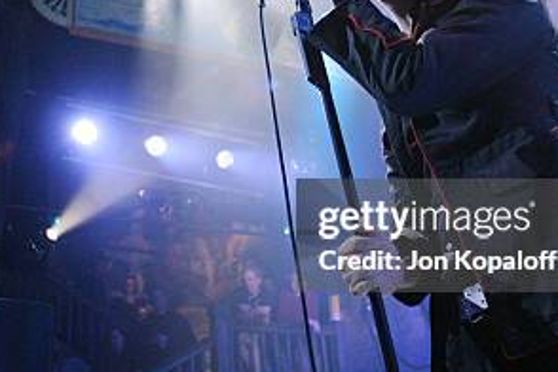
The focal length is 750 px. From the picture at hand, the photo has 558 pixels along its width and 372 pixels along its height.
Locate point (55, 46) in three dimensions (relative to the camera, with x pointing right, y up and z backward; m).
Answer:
(-2.88, 1.80, -9.41)

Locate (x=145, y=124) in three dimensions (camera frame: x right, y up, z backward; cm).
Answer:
(-185, 85, -1026)

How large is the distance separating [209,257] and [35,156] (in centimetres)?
297

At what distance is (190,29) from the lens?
9.52m

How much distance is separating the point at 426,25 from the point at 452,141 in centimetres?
31

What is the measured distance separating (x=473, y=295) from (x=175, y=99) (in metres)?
9.35

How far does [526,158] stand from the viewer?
132cm

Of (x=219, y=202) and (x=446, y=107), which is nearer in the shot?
(x=446, y=107)

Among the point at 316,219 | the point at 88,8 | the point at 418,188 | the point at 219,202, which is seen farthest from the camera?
the point at 219,202

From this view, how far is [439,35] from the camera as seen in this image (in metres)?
1.33

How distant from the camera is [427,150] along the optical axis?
57.6 inches

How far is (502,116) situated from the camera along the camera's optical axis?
1377 mm

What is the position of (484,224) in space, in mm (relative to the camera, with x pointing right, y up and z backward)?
(354, -64, -1376)

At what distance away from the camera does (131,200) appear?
10.5 m

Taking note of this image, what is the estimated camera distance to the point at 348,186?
143cm

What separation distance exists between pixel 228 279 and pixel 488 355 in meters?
9.21

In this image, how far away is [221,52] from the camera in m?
9.75

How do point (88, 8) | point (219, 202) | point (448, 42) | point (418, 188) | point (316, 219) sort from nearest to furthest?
point (448, 42), point (418, 188), point (316, 219), point (88, 8), point (219, 202)

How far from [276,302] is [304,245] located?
798cm

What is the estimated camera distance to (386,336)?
1.33 meters

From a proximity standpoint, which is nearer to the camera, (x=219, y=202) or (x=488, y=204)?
(x=488, y=204)

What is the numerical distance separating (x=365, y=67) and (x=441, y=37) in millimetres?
149

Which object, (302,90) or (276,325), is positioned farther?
(302,90)
